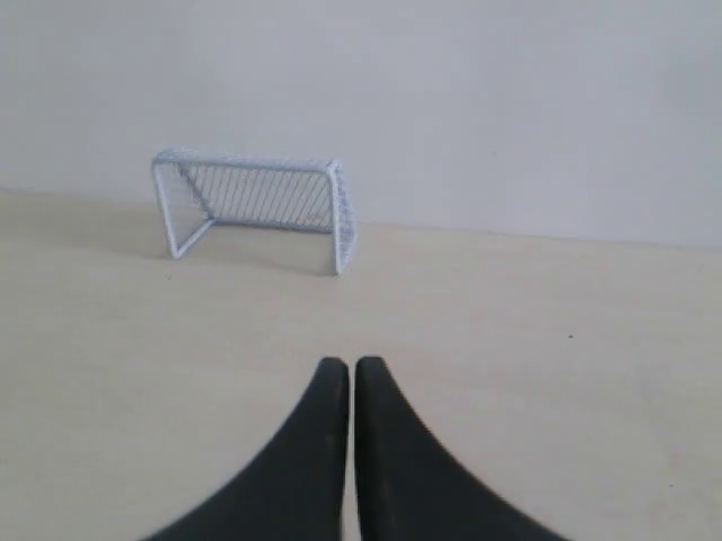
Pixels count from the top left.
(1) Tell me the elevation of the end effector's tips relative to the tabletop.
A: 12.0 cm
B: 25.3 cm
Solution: B
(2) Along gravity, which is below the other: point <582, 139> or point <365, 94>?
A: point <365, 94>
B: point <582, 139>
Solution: B
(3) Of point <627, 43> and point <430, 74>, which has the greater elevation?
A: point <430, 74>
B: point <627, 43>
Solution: B
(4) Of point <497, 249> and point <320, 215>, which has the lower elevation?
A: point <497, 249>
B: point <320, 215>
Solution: A
